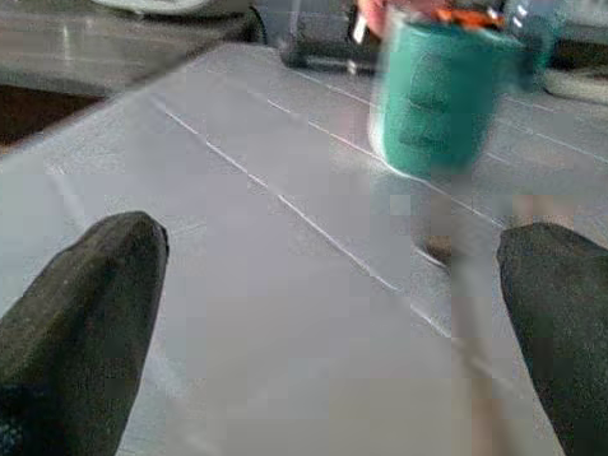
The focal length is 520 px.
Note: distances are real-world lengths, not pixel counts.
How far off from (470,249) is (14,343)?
241 millimetres

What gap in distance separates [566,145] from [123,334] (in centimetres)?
48.4

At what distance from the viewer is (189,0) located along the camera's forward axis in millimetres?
792

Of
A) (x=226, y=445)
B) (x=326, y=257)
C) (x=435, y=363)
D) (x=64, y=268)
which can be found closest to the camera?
(x=64, y=268)

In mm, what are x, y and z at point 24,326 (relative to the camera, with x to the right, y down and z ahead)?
(-35, 12, 62)

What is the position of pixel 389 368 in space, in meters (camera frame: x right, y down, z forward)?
(0.030, 0.050, 0.183)

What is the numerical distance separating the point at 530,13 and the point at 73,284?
2.289ft

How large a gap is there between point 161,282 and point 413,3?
0.678 m

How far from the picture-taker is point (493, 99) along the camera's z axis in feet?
1.018

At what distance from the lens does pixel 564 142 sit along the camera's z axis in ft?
1.588

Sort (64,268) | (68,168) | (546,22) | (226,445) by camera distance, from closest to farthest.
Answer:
(64,268), (226,445), (68,168), (546,22)

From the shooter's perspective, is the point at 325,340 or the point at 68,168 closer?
the point at 325,340

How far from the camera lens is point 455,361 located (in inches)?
7.54

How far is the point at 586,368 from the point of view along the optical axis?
2.95 inches

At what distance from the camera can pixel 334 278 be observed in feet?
0.752

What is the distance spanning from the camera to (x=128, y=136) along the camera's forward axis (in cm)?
35.1

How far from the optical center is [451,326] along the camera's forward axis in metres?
0.209

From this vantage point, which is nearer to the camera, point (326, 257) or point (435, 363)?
point (435, 363)

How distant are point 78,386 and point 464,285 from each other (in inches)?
7.89

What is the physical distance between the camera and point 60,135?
336mm

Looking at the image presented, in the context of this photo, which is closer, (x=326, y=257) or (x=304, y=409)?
(x=304, y=409)

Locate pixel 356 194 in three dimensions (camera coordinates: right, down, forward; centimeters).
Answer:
(3.1, -2.0, 31.3)

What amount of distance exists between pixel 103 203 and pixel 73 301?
204 millimetres
